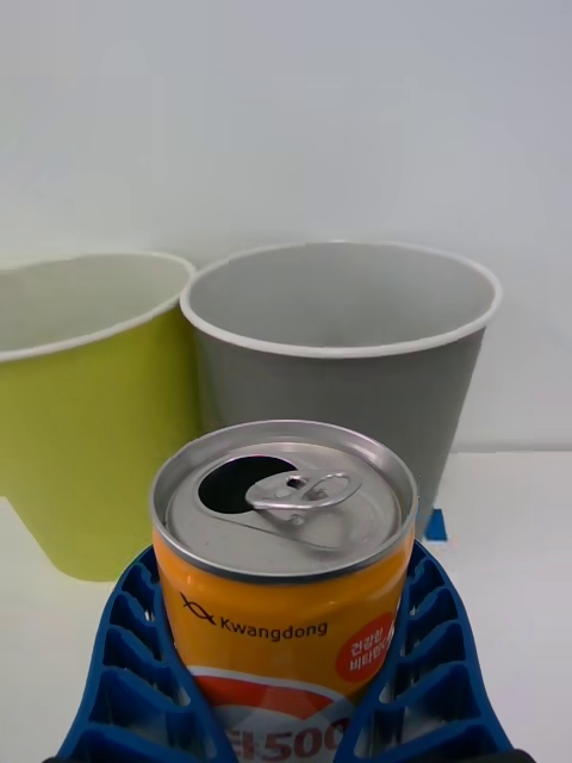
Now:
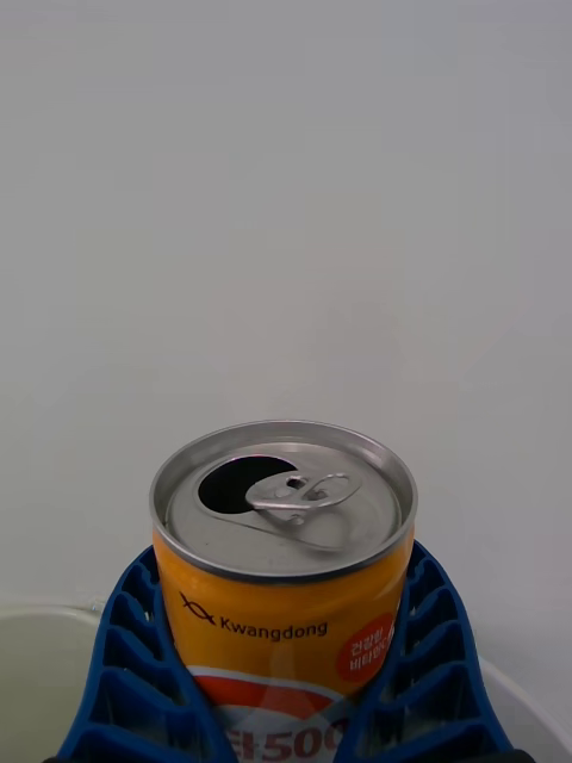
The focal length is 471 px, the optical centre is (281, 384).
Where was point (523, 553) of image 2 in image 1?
[447, 168]
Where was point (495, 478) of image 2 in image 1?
[427, 101]
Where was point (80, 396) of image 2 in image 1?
[146, 44]
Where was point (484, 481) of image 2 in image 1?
[420, 104]
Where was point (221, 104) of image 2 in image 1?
out of view
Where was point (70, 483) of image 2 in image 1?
[135, 126]
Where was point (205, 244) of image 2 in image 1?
out of view
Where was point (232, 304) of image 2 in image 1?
out of view
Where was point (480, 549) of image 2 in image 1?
[418, 165]
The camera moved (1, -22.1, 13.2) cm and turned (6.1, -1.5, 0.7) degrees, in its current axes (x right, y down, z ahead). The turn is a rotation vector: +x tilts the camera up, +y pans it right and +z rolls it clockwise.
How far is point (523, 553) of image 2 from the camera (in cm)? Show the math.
Match in image 1: (447, 168)
Lens distortion: small
Corrected for the turn = (447, 168) rotated by (-6.1, 1.5, -0.7) degrees = (451, 222)
Parallax in y = 222 - 553 = -331 px
Pixels from centre = 222 - 384 = -162 px
Depth = (focal length * move down - pixels from centre * move ahead) / parallax = (471 * (-22.1) - (-162) * 13.2) / (-331) = (-10409.1 - (-2138.4)) / (-331) = -8270.7 / (-331) = 25.0 cm
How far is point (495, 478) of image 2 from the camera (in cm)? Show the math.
Match in image 1: (427, 101)
Lens distortion: small
Corrected for the turn = (427, 101) rotated by (-6.1, 1.5, -0.7) degrees = (429, 162)
Parallax in y = 162 - 478 = -316 px
Pixels from centre = 162 - 384 = -222 px
Depth = (focal length * move down - pixels from centre * move ahead) / parallax = (471 * (-22.1) - (-222) * 13.2) / (-316) = (-10409.1 - (-2930.4)) / (-316) = -7478.7 / (-316) = 23.7 cm
